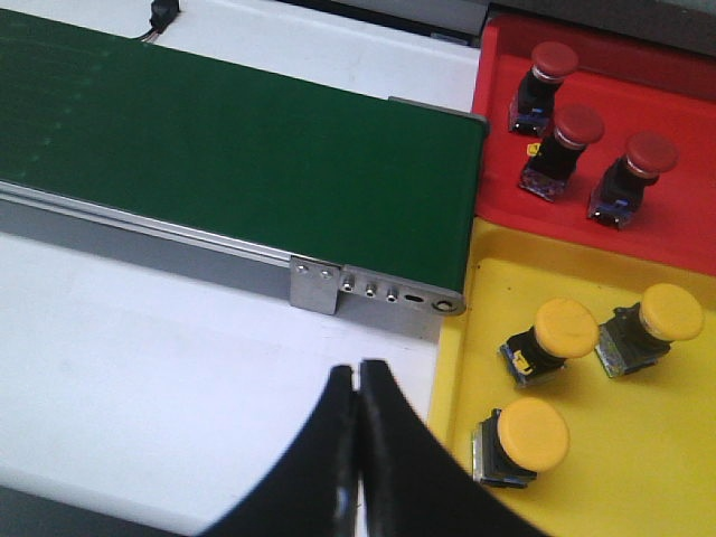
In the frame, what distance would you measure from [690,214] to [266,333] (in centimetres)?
37.2

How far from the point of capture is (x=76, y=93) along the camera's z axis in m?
0.39

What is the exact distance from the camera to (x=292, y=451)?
3.20 inches

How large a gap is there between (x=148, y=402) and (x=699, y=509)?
0.36 metres

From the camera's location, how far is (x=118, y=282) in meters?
0.40

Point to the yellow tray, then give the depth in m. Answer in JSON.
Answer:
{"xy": [627, 493], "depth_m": 0.352}

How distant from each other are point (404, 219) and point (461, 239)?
39mm

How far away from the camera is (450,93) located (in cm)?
53.0

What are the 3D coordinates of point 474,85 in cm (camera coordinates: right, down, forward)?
(11.7, -16.5, 53.9)

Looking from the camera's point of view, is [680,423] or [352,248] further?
[680,423]

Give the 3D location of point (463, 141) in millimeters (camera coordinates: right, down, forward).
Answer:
(80, -83, 403)

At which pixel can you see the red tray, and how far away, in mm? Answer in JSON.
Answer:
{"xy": [671, 241], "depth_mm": 458}

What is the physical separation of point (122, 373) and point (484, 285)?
0.26 m

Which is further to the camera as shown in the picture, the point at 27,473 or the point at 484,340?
the point at 484,340

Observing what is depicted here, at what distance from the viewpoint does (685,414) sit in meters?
0.38

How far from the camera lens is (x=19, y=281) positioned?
390mm

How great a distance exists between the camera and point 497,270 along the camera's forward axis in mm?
430

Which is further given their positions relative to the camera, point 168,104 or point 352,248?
point 168,104

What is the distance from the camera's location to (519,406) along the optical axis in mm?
299
